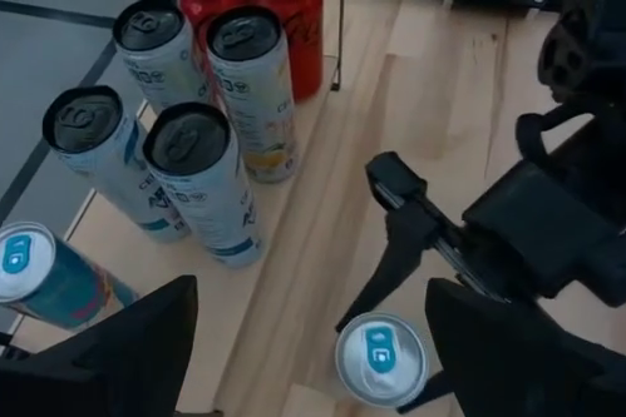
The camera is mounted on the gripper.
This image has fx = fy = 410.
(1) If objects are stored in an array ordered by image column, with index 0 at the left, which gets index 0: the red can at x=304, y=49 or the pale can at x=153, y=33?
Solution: the pale can
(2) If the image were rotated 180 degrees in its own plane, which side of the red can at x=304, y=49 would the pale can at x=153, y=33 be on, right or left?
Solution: right
